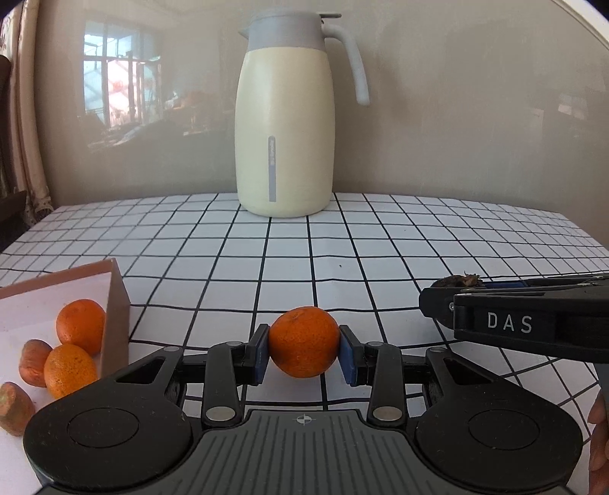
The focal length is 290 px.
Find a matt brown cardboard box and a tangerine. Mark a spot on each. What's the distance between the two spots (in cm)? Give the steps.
Matt brown cardboard box: pixel (116, 305), depth: about 16.6 cm
Tangerine: pixel (303, 342), depth: about 12.8 cm
Difference in the image plane: about 13.1 cm
Depth difference = 16.6 - 12.8 = 3.8 cm
Straight-line distance = sqrt(difference in the image plane^2 + depth difference^2) = sqrt(13.1^2 + 3.8^2) = 13.6 cm
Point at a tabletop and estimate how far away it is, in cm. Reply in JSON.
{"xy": [381, 244], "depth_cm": 31.6}
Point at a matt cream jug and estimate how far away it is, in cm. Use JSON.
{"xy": [284, 133], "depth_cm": 30.5}
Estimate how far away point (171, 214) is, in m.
0.376
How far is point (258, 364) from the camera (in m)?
0.106
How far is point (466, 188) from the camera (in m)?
0.480
